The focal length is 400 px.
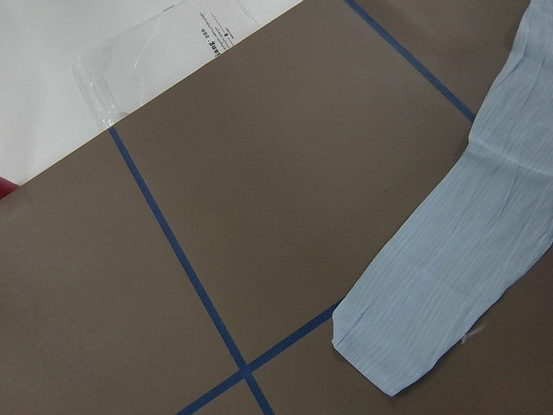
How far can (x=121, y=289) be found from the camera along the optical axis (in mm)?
512

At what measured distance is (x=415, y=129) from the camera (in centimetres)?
51.2

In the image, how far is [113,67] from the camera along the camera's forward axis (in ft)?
2.529

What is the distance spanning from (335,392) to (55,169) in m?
0.491

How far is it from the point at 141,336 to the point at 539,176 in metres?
0.508

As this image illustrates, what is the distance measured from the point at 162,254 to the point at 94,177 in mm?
163

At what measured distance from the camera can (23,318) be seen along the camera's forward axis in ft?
1.713

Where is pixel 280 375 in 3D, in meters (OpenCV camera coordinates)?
(0.004, 0.184, 0.446)

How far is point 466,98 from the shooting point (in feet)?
1.684

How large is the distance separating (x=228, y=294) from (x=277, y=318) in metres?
0.067

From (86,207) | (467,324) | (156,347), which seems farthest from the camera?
(86,207)

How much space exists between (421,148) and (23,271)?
21.67 inches

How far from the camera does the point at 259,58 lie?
0.592 m

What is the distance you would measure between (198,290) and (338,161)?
0.240 m

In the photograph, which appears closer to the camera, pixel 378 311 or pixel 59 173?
pixel 378 311

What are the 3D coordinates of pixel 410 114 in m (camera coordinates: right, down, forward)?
(0.173, -0.123, 0.520)

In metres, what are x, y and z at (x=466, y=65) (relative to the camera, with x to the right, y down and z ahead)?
(0.249, -0.191, 0.529)

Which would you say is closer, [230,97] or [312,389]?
[312,389]

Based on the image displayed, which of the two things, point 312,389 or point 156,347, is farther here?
point 156,347

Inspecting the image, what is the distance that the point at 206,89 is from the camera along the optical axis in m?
0.590

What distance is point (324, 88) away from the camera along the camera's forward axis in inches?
21.90

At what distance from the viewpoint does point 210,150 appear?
1.824 ft

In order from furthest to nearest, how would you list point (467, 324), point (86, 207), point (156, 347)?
point (86, 207) → point (156, 347) → point (467, 324)
